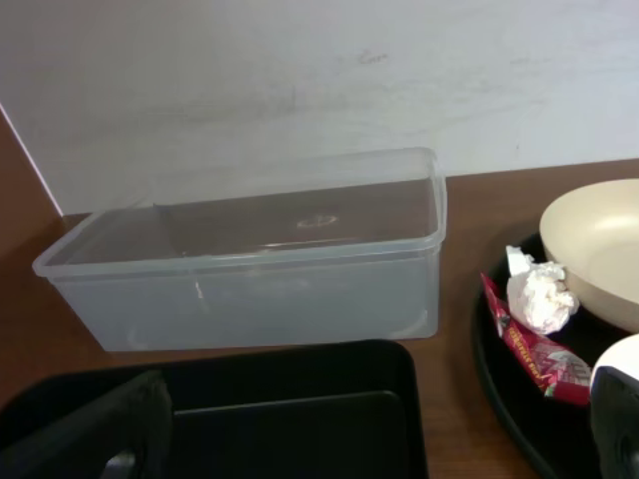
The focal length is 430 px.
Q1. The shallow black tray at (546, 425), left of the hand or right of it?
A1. right

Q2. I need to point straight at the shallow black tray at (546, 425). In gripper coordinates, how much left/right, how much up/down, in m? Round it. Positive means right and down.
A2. [0.10, 0.14]

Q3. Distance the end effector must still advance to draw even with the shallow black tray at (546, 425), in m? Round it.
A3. 0.11

